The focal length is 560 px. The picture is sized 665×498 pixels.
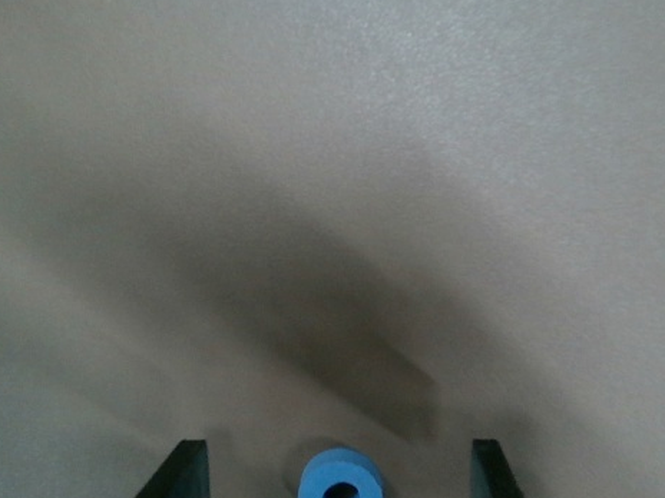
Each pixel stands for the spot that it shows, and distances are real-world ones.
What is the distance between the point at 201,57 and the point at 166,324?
0.076 metres

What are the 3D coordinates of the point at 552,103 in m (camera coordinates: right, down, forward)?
(0.060, -0.040, 0.148)

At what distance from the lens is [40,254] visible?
0.165m

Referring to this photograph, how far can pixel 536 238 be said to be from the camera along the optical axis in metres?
0.154

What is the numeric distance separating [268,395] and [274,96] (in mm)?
87

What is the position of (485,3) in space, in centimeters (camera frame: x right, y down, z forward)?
(4.1, -6.6, 14.5)

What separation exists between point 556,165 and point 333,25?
0.072m

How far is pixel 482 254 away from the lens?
0.156 metres

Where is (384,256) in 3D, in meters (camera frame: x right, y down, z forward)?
(0.015, 0.002, 0.158)

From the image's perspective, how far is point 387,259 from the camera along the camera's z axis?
158 mm

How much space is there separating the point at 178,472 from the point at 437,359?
76 mm

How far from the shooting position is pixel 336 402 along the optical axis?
16.6cm

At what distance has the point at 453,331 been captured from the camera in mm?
160

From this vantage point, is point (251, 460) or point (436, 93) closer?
point (436, 93)

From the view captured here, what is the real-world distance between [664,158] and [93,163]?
15.9 cm

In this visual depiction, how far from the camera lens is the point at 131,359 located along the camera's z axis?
0.169 m

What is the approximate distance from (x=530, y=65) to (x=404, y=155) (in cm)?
4.2

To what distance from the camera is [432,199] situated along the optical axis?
6.08 inches

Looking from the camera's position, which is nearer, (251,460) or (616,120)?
(616,120)

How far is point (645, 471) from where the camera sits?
0.533 ft
